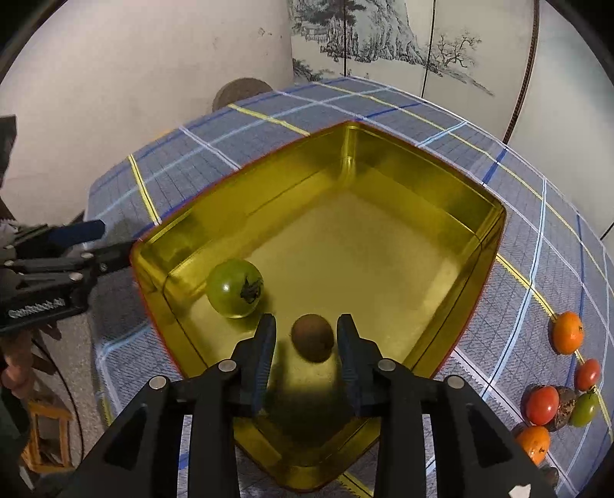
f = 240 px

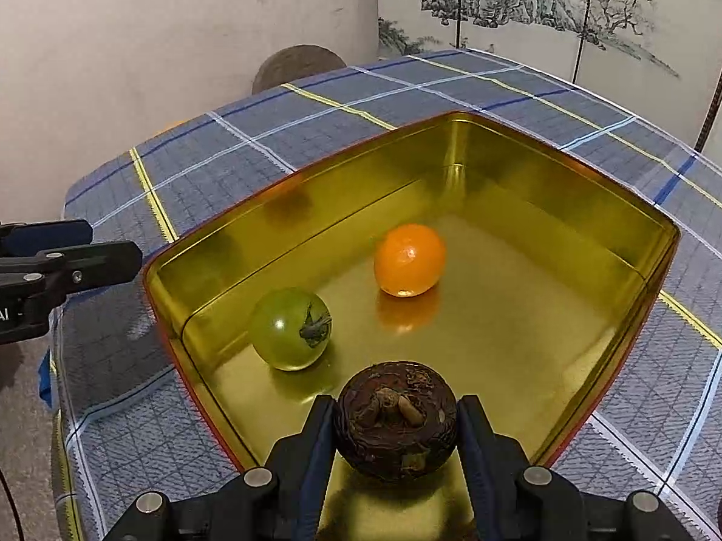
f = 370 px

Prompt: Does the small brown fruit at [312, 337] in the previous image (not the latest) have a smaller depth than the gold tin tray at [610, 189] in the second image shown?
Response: yes

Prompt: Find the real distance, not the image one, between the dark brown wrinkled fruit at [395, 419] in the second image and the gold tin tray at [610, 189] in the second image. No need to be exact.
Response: 186 mm

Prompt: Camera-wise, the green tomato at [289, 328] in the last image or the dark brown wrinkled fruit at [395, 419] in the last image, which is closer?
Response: the dark brown wrinkled fruit

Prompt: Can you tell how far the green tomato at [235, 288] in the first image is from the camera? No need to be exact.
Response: 128 mm

